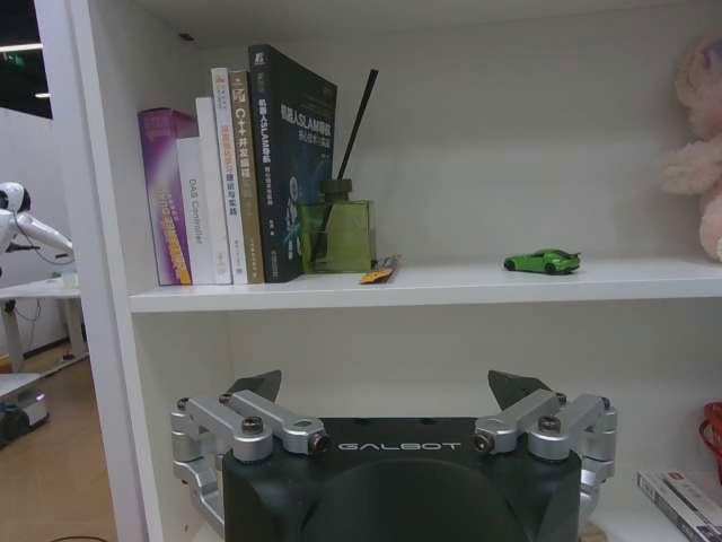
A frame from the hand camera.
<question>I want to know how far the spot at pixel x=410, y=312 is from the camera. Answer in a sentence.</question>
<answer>The spot at pixel x=410, y=312 is at a depth of 68.7 cm.</answer>
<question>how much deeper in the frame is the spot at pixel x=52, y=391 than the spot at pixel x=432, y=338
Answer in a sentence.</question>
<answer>Taking the spot at pixel x=432, y=338 as the reference, the spot at pixel x=52, y=391 is farther away by 232.1 cm.</answer>
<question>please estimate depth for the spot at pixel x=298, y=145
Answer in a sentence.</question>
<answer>The estimated depth of the spot at pixel x=298, y=145 from the camera is 54.8 cm.</answer>
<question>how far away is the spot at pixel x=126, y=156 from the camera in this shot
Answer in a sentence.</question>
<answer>The z-distance from the camera to the spot at pixel x=126, y=156 is 48.2 cm.</answer>
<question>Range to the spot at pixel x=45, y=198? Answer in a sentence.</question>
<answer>In camera coordinates, the spot at pixel x=45, y=198 has a depth of 384.0 cm.</answer>
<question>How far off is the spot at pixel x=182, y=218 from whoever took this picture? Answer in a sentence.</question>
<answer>The spot at pixel x=182, y=218 has a depth from the camera of 51.7 cm.</answer>
